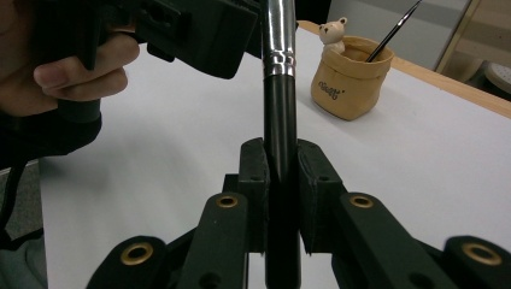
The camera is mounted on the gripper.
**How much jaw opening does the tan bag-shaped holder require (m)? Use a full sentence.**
Side to side, the width of the tan bag-shaped holder is about 0.074 meters.

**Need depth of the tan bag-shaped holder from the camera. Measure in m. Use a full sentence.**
In camera coordinates, the tan bag-shaped holder has a depth of 0.291 meters.

